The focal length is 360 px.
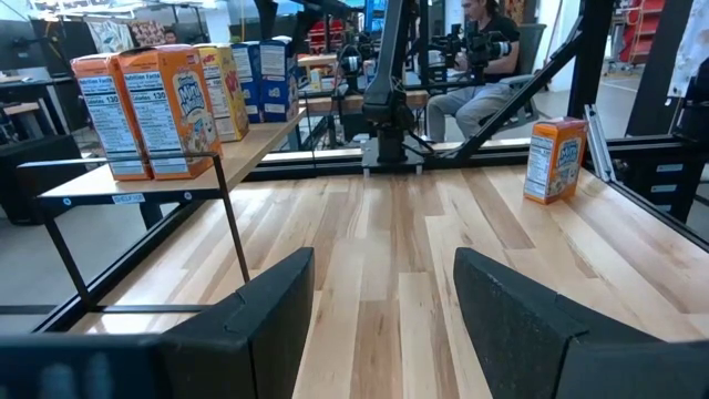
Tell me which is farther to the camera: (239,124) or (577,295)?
(239,124)

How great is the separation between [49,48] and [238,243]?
4.882 meters

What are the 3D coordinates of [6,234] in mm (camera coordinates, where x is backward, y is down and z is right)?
(-2647, 235, -2614)

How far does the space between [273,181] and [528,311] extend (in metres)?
0.732

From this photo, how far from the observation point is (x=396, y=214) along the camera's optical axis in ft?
1.897

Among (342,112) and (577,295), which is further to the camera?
(342,112)

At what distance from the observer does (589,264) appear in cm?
41.6

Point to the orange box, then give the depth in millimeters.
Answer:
(555, 160), 527 millimeters

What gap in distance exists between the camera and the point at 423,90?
6.011 ft

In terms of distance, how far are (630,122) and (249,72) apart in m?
3.659

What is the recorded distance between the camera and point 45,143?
9.281 ft

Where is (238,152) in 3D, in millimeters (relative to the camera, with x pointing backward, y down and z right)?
(-444, -62, -147)

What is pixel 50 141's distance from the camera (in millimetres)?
2879

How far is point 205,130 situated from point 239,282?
18.8 centimetres

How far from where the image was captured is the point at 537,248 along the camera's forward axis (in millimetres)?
455

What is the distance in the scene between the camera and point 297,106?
2.083 feet

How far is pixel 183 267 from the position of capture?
1.598 feet

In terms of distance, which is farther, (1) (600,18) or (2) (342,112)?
(2) (342,112)
